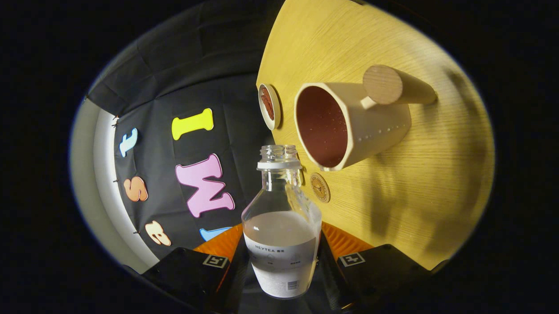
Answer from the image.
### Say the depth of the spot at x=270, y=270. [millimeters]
81

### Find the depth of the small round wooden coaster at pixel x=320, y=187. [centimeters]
40.6

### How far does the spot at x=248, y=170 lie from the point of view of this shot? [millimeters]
777

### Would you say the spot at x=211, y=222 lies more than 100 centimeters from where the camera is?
No.

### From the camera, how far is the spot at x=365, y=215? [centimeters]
24.8

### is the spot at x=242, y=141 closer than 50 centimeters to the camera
No.

